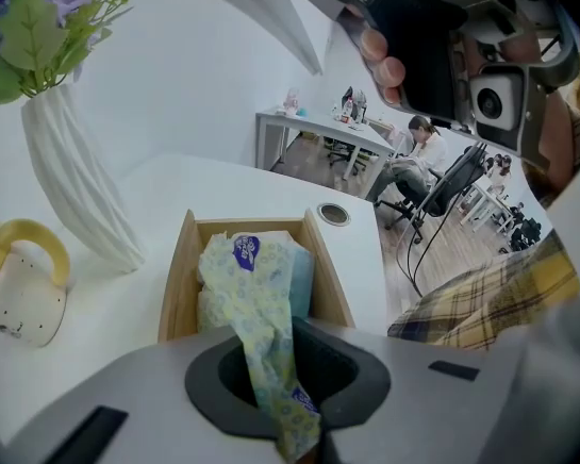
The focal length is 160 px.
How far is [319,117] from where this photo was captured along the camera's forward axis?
1.33 metres

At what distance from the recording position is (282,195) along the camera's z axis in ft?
1.07

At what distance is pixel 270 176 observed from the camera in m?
0.37

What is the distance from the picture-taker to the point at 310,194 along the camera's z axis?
34.4 cm

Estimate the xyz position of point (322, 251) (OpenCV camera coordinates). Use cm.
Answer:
(2.6, 1.6, 12.6)

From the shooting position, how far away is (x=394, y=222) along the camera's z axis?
64.20 inches

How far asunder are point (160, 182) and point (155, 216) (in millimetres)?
130

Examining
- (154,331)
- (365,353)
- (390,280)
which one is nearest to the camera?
(365,353)

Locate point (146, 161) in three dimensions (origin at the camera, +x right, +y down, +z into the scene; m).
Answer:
(-0.439, -0.226, 0.372)

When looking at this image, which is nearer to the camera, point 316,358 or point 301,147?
point 316,358

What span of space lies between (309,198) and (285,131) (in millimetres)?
2214

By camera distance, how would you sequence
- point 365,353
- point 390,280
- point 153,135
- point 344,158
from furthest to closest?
point 344,158 → point 390,280 → point 153,135 → point 365,353

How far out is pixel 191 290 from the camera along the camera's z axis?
0.11 metres

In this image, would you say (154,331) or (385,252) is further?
(385,252)

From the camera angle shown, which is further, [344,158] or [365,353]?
[344,158]

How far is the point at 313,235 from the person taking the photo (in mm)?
143

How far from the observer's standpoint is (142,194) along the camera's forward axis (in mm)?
270

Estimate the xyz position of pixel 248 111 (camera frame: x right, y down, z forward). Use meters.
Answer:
(-0.276, -0.836, 0.945)

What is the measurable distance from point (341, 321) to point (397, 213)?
7.287 ft

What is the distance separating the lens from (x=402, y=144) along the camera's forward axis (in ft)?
9.38

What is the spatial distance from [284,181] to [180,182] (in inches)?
9.43

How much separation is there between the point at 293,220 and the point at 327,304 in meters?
0.09

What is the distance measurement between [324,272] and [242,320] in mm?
69
